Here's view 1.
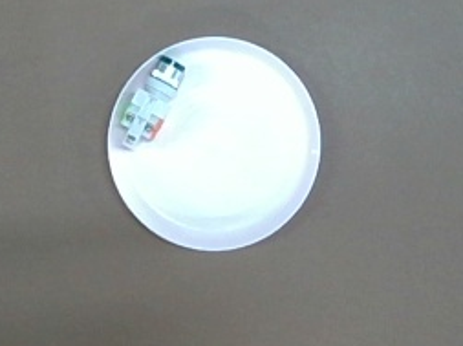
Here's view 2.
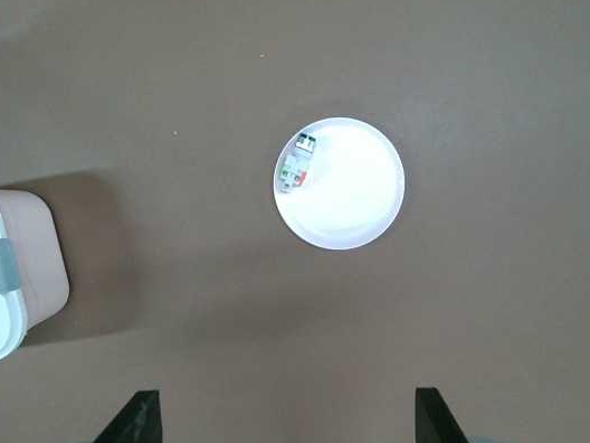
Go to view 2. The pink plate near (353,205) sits sixty-two centimetres from the camera.
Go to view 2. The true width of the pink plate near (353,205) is eighteen centimetres.
